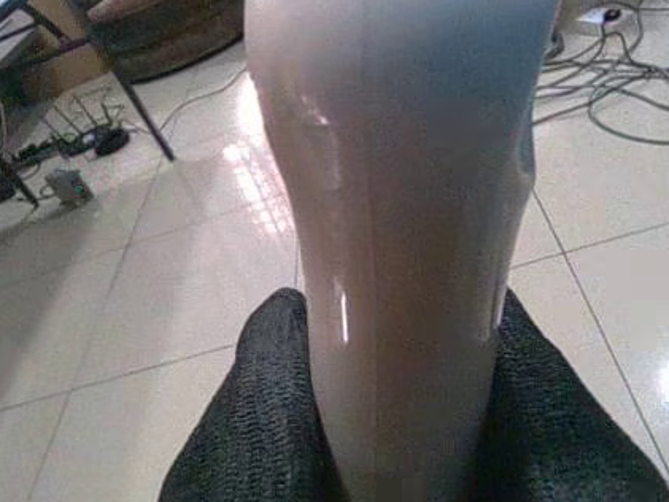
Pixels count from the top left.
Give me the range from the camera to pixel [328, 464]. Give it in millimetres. The camera is 65 millimetres from pixel [328, 464].
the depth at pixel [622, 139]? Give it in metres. Depth: 1.156 metres.
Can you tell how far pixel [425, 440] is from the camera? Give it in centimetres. I'd say 6.2 centimetres.
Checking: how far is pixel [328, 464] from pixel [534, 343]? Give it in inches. Somewhere around 1.0 inches.
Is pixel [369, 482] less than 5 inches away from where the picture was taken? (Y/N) Y
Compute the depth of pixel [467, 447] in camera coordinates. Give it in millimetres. Estimated at 64 millimetres.
